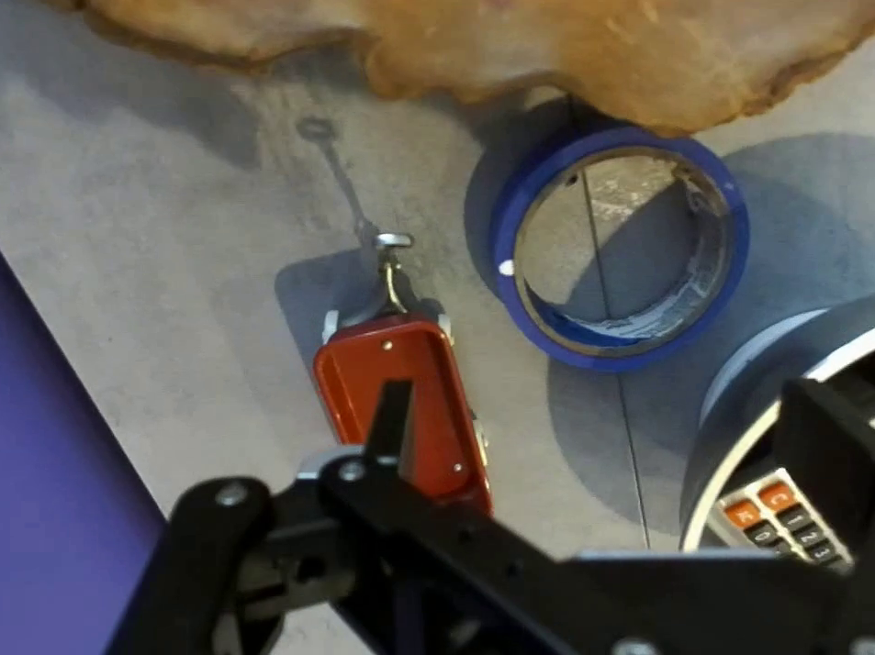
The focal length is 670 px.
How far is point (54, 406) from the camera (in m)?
0.287
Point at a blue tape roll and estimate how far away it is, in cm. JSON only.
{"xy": [610, 346], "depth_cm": 26.5}
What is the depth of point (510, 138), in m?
0.252
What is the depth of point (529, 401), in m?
0.302
